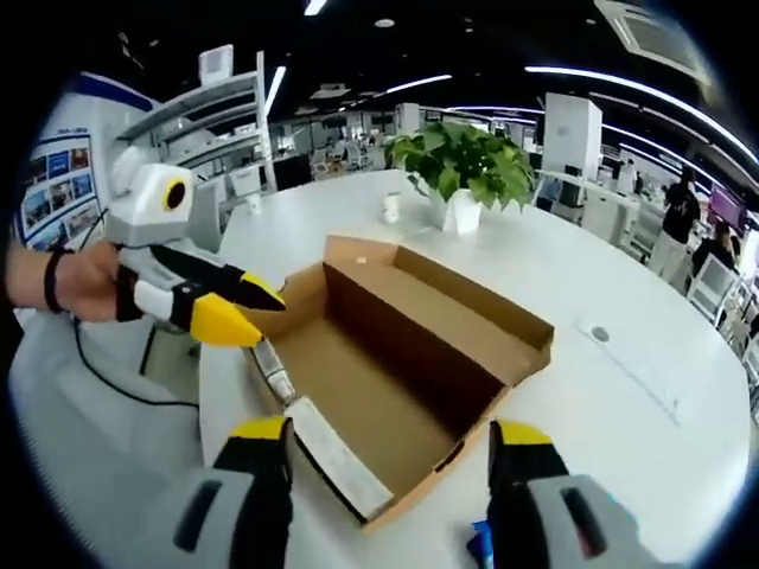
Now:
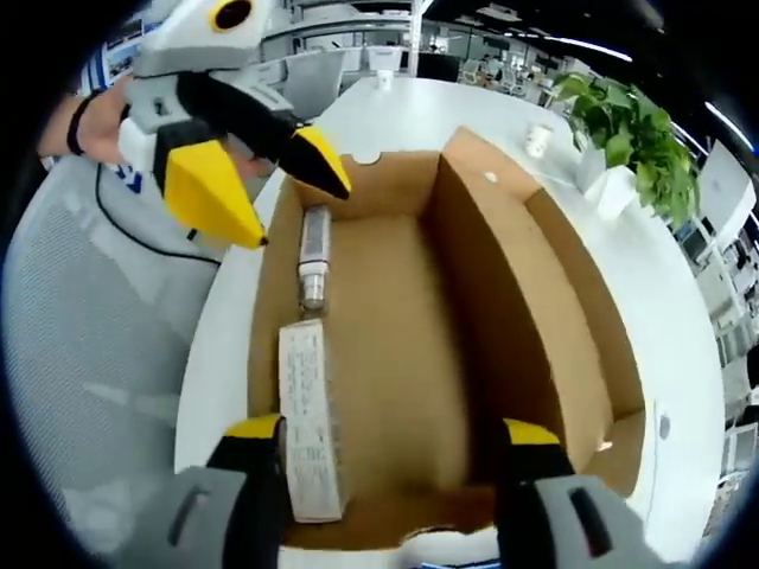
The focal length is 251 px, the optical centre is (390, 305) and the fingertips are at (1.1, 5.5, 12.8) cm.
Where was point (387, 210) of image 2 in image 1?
[304, 319]
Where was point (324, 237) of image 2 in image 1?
[274, 354]
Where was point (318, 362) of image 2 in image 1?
[320, 418]
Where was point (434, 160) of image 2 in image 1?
[320, 268]
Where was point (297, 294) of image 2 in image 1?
[275, 398]
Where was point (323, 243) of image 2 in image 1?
[275, 358]
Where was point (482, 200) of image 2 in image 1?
[362, 281]
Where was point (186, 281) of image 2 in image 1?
[176, 427]
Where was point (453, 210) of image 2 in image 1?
[347, 296]
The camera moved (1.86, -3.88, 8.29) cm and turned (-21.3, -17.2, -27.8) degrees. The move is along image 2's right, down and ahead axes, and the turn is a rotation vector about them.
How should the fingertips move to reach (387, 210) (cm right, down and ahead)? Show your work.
In image 1: (304, 319)
Lens distortion: too large to triangulate
Depth ≈ 27.5 cm
Right of the camera ≈ -0.4 cm
Down from the camera ≈ -11.0 cm
Offset = (right, down, depth) - fingertips = (-0.4, -11.0, 27.5) - (1.1, 5.5, 12.8) = (-1.5, -16.5, 14.7) cm
Is that point where the fingertips would close? no
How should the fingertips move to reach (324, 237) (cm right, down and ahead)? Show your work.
In image 1: (274, 354)
Lens distortion: too large to triangulate
Depth ≈ 23.0 cm
Right of the camera ≈ -6.4 cm
Down from the camera ≈ -6.5 cm
Offset = (right, down, depth) - fingertips = (-6.4, -6.5, 23.0) - (1.1, 5.5, 12.8) = (-7.5, -12.0, 10.2) cm
Is that point where the fingertips would close? no
